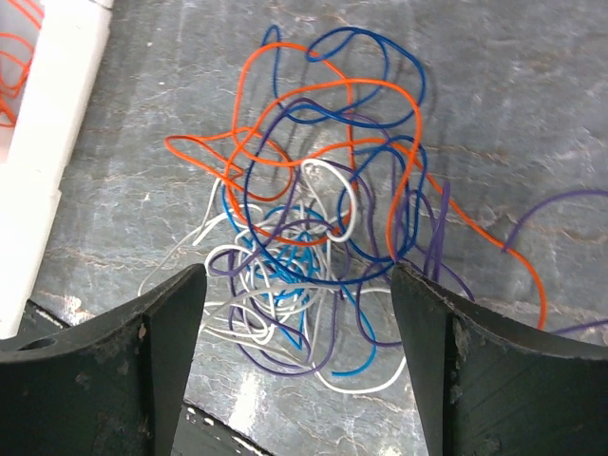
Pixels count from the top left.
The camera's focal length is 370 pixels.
Prompt: Tell me the distance from the camera to pixel [552, 275]. [inches]
Response: Approximately 6.5 inches

Prompt: Distance of pixel [418, 120] relative to pixel [440, 93]? [inches]
Response: Approximately 0.8 inches

Prompt: Give me the range from the camera to pixel [166, 66]. [inches]
Response: Approximately 9.0 inches

Prompt: Need depth of pixel [267, 356] from the camera. [inches]
Response: Approximately 8.9 inches

Prompt: Which is the closer of the two, pixel [440, 93] or pixel [168, 51]?
Response: Pixel [440, 93]

